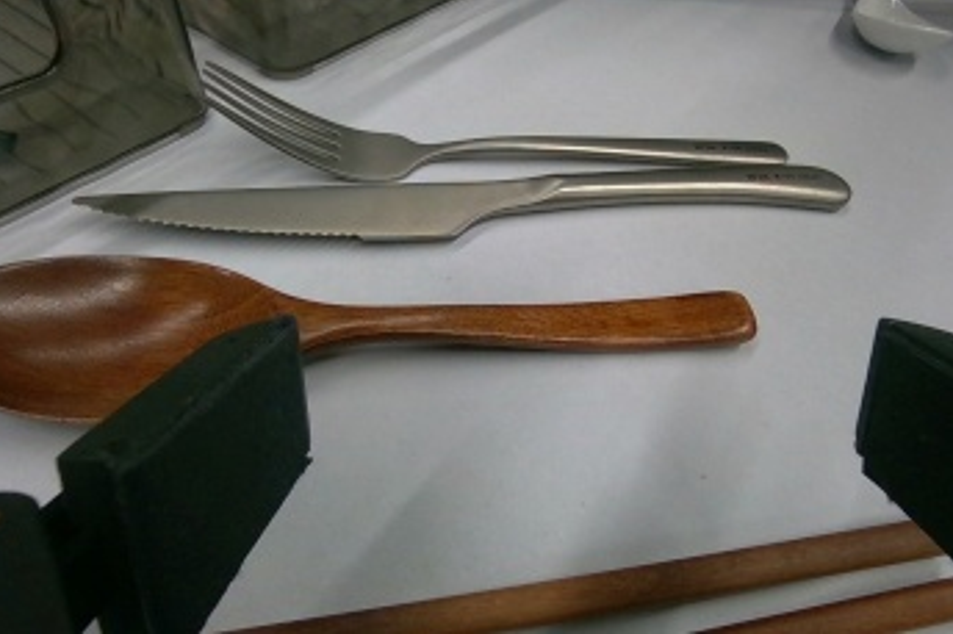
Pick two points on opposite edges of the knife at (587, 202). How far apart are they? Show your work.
Actual span ~ 21.0 cm
Edge pixels: (157, 222), (849, 191)
Apparent span = sqrt((849 - 157)**2 + (222 - 191)**2) = 693 px
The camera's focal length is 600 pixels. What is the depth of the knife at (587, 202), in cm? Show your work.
Distance = focal length * actual span / apparent span = 600 * 21.0 / 693 = 18.2 cm
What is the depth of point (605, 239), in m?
0.178
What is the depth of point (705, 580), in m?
0.117
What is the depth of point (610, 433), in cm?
13.8
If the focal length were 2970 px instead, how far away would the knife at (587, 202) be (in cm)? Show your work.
Distance = focal length * actual span / apparent span = 2970 * 21.0 / 693 = 90.0 cm
